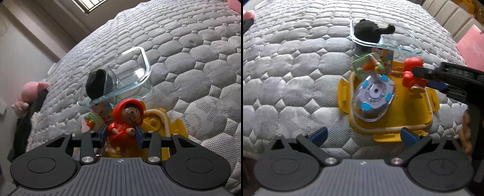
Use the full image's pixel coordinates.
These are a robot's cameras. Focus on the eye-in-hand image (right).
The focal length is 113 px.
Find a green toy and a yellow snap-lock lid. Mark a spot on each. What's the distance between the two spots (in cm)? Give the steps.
Green toy: at (368, 65), depth ≈ 19.5 cm
Yellow snap-lock lid: at (408, 111), depth ≈ 21.4 cm
Difference in the image plane ≈ 12.0 cm
Depth difference = 21.4 - 19.5 = 1.9 cm
Straight-line distance = √(difference in the image plane² + depth difference²) = √(12.0² + 1.9²) = 12.1 cm
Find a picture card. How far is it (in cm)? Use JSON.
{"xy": [387, 59], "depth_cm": 22.6}
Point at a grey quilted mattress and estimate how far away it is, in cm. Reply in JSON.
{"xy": [295, 67], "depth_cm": 20.8}
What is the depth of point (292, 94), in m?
0.182
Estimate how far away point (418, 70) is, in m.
0.153
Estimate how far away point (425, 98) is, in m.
0.238
